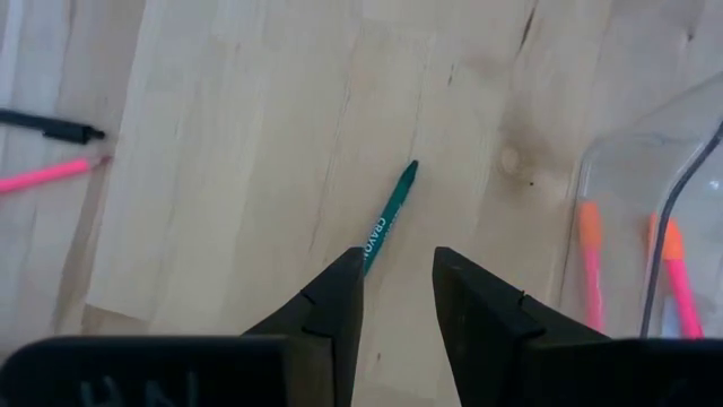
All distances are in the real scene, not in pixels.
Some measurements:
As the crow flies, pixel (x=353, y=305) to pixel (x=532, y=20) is 21.2 centimeters.
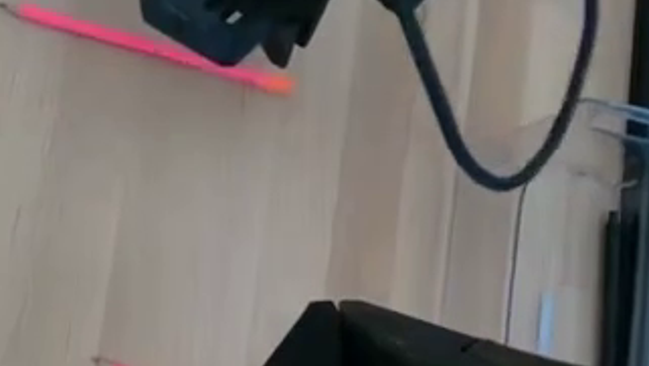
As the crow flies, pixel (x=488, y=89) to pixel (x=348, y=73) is 11.6 centimeters.
